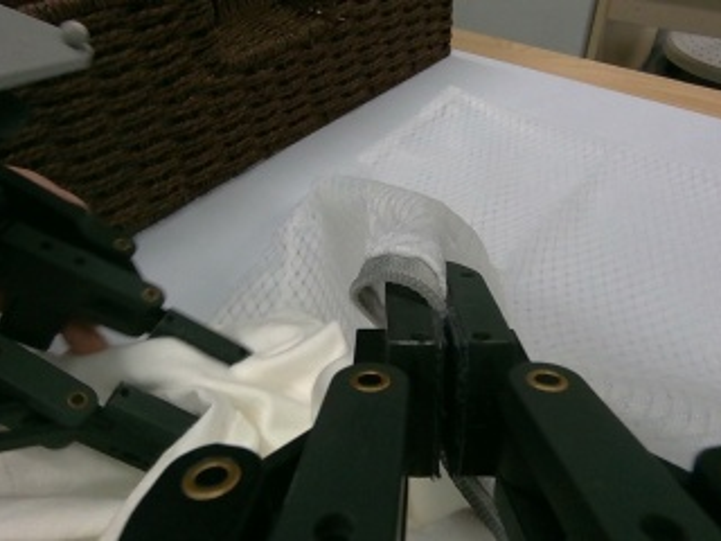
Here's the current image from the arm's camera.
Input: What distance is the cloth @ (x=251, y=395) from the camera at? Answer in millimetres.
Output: 159
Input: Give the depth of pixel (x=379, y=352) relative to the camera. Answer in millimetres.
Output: 87
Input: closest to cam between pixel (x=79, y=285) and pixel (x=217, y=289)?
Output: pixel (x=79, y=285)
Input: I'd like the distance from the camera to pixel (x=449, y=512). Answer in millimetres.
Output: 154
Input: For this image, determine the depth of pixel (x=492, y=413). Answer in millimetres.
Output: 77
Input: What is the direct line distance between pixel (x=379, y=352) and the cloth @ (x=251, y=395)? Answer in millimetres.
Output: 85
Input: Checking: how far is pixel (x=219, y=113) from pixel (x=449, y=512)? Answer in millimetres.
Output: 249
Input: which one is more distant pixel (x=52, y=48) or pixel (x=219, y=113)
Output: pixel (x=219, y=113)
